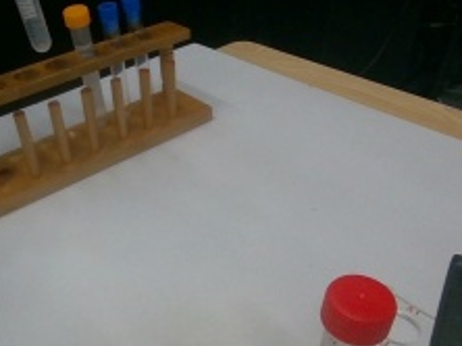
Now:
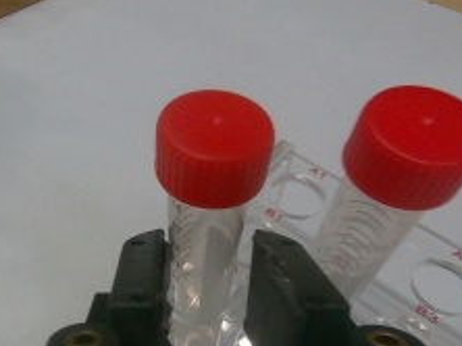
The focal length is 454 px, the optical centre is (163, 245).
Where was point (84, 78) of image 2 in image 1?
[202, 208]
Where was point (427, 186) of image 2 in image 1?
on the gripper
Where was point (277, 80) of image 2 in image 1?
[362, 216]
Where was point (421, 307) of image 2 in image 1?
out of view
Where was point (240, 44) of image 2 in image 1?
[328, 184]
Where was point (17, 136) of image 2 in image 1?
[152, 254]
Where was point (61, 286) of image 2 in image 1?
out of view
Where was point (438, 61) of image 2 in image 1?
out of view
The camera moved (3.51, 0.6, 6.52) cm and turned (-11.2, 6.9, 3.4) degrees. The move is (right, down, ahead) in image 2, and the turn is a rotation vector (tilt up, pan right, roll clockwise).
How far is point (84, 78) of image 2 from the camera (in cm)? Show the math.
In image 1: (202, 208)
Lens distortion: small
With the camera's turn undone = (202, 208) rotated by (11.2, -6.9, -3.4) degrees = (142, 116)
Parallax in x = 142 - 84 = 58 px
Pixels from centre = 142 - 163 = -21 px
Depth = (focal length * move right - pixels from centre * move ahead) / parallax = (454 * 3.51 - (-21) * 6.52) / 58 = (1593.54 - (-136.92)) / 58 = 1730.46 / 58 = 29.8 cm
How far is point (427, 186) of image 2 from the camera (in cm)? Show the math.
In image 1: it moves with the camera, so can't triangulate
Depth by eye: about 7.3 cm
